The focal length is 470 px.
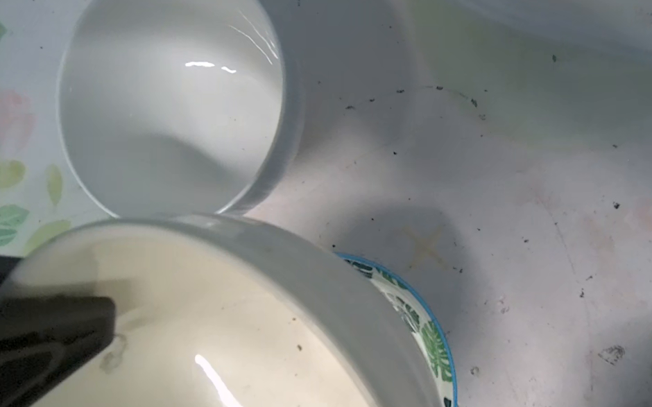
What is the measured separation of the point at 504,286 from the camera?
0.241 meters

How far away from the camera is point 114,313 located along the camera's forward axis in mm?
130

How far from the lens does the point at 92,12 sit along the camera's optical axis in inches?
10.11

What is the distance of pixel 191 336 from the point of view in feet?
0.473

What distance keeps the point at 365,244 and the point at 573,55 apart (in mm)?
151

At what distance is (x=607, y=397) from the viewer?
218mm

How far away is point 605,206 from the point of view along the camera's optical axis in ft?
0.741

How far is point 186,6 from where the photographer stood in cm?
26.5

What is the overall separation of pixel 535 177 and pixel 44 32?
0.326m

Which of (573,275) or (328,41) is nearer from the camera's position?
(573,275)

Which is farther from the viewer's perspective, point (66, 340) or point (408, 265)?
point (408, 265)

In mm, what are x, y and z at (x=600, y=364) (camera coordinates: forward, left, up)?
(221, -146, -80)

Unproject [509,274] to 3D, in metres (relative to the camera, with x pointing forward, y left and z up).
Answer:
(0.241, -0.101, -0.037)

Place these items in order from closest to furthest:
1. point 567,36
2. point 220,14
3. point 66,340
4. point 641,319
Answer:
point 66,340
point 641,319
point 567,36
point 220,14

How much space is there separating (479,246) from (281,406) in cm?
14.8

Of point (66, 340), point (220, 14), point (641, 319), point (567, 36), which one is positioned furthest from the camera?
point (220, 14)

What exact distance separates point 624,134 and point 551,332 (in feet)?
0.350

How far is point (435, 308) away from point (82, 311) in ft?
0.586

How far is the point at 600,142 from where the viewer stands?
22.9cm

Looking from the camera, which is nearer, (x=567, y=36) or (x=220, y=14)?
(x=567, y=36)

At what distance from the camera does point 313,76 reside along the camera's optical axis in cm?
28.8

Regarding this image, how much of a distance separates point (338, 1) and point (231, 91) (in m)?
0.082

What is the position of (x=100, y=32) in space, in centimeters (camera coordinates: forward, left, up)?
(26.6, 10.7, 7.8)
